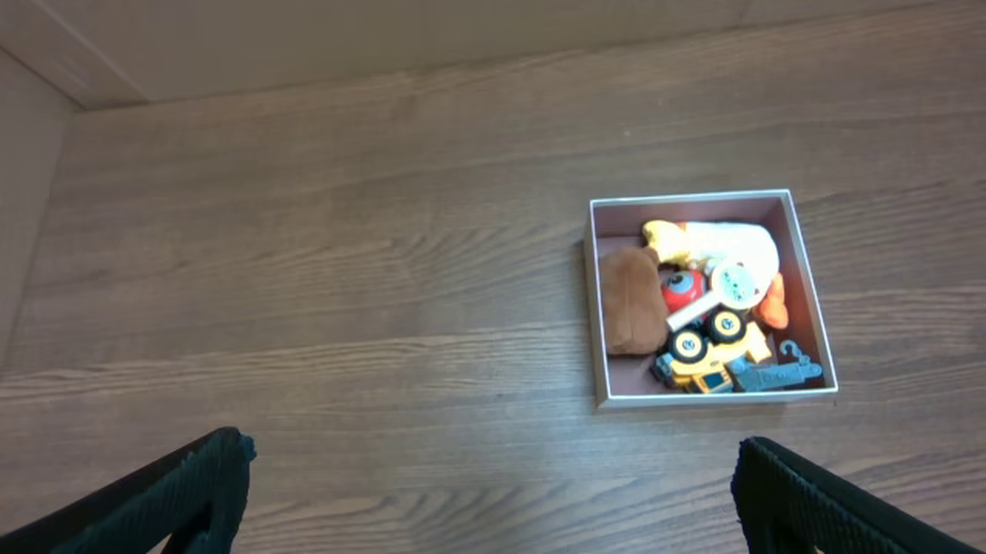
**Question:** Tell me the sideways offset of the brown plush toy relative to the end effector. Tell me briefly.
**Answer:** Probably 12.9 centimeters right.

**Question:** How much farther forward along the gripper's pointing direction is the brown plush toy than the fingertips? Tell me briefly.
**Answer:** 33.1 centimeters in the pointing direction.

